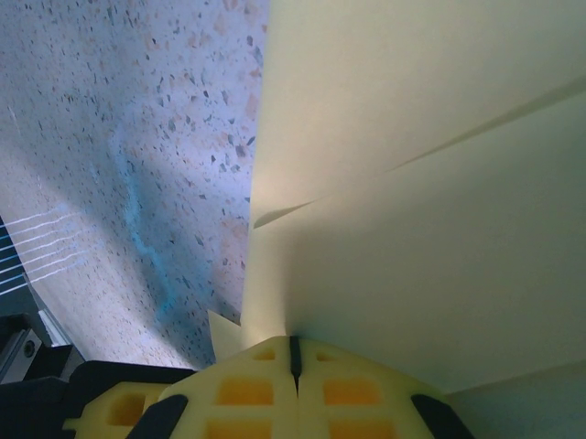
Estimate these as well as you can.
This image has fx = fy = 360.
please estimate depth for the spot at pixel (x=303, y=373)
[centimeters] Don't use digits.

Seven centimetres.

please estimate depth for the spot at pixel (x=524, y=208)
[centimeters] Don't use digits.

Five centimetres.

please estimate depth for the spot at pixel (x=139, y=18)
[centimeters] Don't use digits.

Nine centimetres.

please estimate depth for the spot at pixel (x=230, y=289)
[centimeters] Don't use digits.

Eleven centimetres.

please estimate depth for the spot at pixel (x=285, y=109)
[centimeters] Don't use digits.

Seven centimetres.

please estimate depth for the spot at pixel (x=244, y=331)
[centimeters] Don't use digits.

Eleven centimetres.

